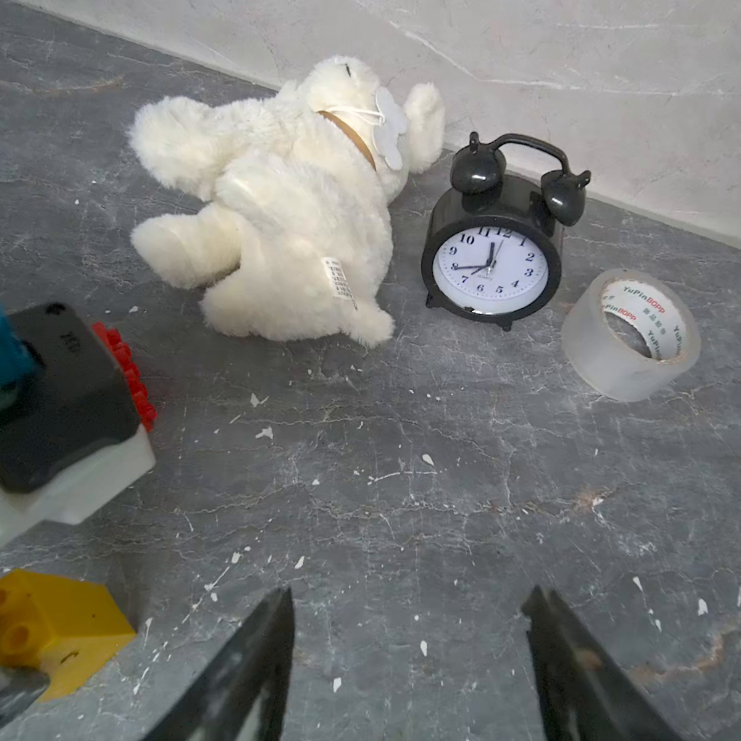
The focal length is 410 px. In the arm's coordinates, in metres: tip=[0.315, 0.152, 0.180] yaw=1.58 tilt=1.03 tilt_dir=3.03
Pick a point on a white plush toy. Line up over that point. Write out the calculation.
White plush toy: pixel (299, 163)
Where the gripper would land: (362, 631)
Offset right in the picture ~ -0.060 m
Offset up in the picture ~ 0.200 m
Picture right, in the arm's axes = (cos(yaw), sin(yaw)) = (cos(1.58), sin(1.58)) = (-0.009, 1.000)
Picture up, in the arm's axes = (-sin(yaw), cos(yaw)) = (-1.000, -0.009)
Move = offset right * picture right + offset up * picture up = -0.060 * (-0.009, 1.000) + 0.200 * (-1.000, -0.009) = (-0.199, -0.062) m
Target = tip + move = (0.315, 0.152) + (-0.199, -0.062) = (0.116, 0.090) m
Distance to move = sqrt((-0.199)**2 + (-0.062)**2) = 0.208 m
Already lined up (within 0.02 m)? 0.208 >= 0.02, so no
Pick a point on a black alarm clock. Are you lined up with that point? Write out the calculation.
Black alarm clock: pixel (500, 220)
Where the gripper would land: (362, 631)
Offset right in the picture ~ 0.062 m
Offset up in the picture ~ 0.209 m
Picture right, in the arm's axes = (cos(yaw), sin(yaw)) = (cos(1.58), sin(1.58)) = (-0.009, 1.000)
Picture up, in the arm's axes = (-sin(yaw), cos(yaw)) = (-1.000, -0.009)
Move = offset right * picture right + offset up * picture up = 0.062 * (-0.009, 1.000) + 0.209 * (-1.000, -0.009) = (-0.210, 0.060) m
Target = tip + move = (0.315, 0.152) + (-0.210, 0.060) = (0.105, 0.212) m
Distance to move = sqrt((-0.210)**2 + 0.060**2) = 0.218 m
Lined up (within 0.02 m)? 0.218 >= 0.02, so no
